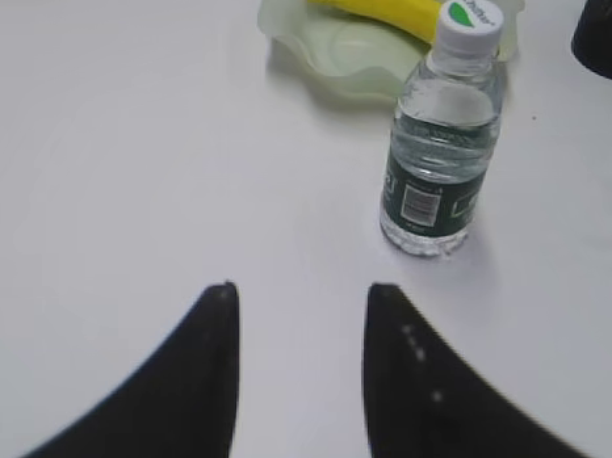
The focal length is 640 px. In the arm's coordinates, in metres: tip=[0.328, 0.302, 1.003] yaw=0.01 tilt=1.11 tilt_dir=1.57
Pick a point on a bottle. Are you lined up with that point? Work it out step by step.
Bottle: at (445, 131)
Spot straight below the gripper: below the image
Offset right in the image ≈ 0.080 m
Offset up in the image ≈ 0.180 m
Image right, in the arm's axes = (cos(yaw), sin(yaw)) = (cos(0.01), sin(0.01)) = (1.000, 0.010)
Image up, in the arm's axes = (-sin(yaw), cos(yaw)) = (-0.010, 1.000)
Move = offset right * image right + offset up * image up = 0.080 * (1.000, 0.010) + 0.180 * (-0.010, 1.000) = (0.078, 0.181) m
Goal = tip + move = (0.328, 0.302) + (0.078, 0.181) = (0.406, 0.483) m
Length of the move = sqrt(0.078^2 + 0.181^2) = 0.197 m
Lined up (within 0.02 m)? 0.197 >= 0.02, so no
